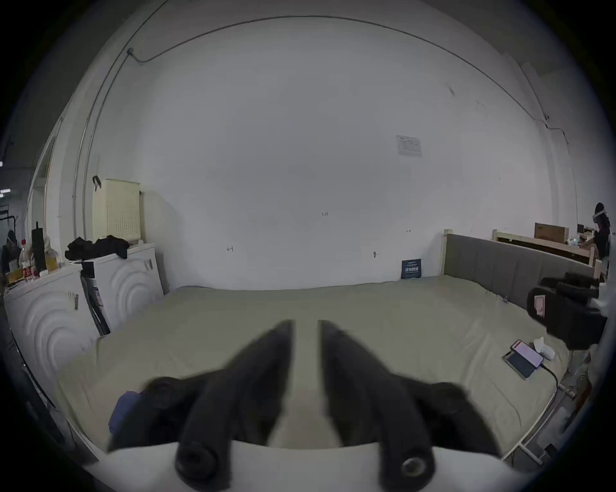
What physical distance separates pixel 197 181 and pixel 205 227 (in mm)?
341

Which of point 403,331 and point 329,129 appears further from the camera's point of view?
point 329,129

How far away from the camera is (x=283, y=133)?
105.6 centimetres

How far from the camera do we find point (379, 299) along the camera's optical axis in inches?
35.09

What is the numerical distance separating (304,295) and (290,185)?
680mm

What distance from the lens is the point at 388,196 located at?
1137 mm

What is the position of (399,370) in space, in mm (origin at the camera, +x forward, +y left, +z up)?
(407, -267, -363)

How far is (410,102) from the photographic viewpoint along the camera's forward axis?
1.014 m

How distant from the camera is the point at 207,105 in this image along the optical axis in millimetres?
985

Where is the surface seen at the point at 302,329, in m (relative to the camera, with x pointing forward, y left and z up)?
(0.674, 0.024, -0.327)

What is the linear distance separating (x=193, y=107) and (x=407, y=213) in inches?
72.77

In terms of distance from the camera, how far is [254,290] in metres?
1.122

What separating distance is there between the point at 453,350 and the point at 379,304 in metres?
0.450

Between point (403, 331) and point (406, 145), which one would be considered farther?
point (406, 145)

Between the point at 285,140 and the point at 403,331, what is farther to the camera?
the point at 285,140

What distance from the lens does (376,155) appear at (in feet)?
3.585

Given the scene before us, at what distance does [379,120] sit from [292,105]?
63.6cm

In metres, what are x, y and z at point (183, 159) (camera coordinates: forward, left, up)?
(1.050, 0.927, 0.648)

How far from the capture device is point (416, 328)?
0.587 meters

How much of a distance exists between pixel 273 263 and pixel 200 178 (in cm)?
79.6

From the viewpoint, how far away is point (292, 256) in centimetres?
117.2
